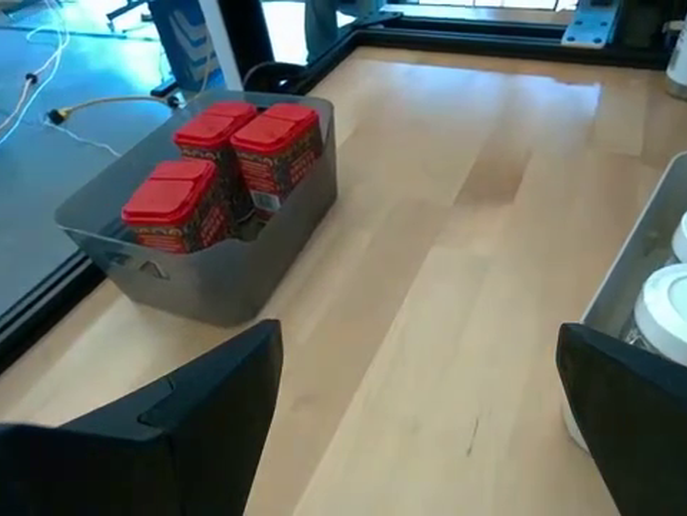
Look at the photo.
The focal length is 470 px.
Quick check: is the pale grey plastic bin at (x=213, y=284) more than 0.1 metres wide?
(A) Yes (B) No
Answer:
A
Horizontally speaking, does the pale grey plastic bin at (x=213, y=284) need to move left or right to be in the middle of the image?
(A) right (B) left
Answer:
A
